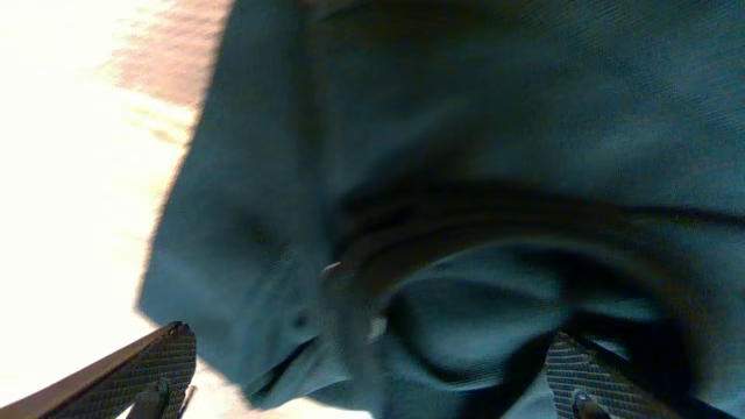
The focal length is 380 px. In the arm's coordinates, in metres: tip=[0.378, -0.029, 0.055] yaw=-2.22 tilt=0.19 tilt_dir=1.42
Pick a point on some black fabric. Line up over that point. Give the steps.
Black fabric: at (384, 100)
Where the gripper would land: (392, 241)
Error right in the image ≈ -0.006 m
Error up in the image ≈ 0.046 m
Image right, in the arm's axes = (cos(yaw), sin(yaw)) = (cos(-2.22), sin(-2.22)) = (-0.605, -0.797)
Image up, in the arm's axes = (-sin(yaw), cos(yaw)) = (0.797, -0.605)
Move = error right × image right + error up × image up = -0.006 × (-0.605, -0.797) + 0.046 × (0.797, -0.605) = (0.040, -0.023) m
New position = tip + move = (0.378, -0.029) + (0.040, -0.023) = (0.418, -0.052) m
Length of the move = √(0.040² + (-0.023)²) = 0.046 m
Lined up before the move (within 0.02 m)? 0.046 ≥ 0.02, so no
